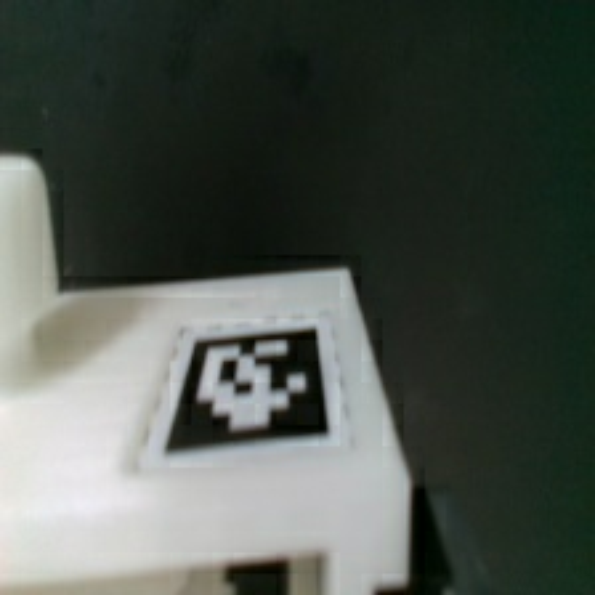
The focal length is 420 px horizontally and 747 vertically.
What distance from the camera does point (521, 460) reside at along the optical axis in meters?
0.155

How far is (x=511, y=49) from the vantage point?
0.421 feet

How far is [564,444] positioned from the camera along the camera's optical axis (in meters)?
0.155

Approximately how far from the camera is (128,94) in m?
0.126

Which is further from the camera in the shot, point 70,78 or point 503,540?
point 503,540

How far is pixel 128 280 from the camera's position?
136 mm

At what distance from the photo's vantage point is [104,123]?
12.7cm

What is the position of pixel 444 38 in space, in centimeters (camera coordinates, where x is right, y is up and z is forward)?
(4.3, 4.3, 12.7)

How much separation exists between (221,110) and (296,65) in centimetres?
2.4

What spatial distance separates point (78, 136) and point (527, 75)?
138 mm

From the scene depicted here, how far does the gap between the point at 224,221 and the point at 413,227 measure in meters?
0.061

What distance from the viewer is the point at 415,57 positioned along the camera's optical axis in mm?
127

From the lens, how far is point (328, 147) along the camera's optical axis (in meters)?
0.131

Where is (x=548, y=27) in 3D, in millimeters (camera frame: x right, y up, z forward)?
(75, 45, 128)

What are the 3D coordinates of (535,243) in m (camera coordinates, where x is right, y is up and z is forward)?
(0.077, 0.009, 0.140)

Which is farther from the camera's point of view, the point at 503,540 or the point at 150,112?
the point at 503,540

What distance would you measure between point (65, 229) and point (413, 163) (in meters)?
0.111

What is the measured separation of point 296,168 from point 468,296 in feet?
0.208

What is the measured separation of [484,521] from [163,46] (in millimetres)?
146

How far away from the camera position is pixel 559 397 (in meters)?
0.151

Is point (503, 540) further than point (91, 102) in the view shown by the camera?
Yes
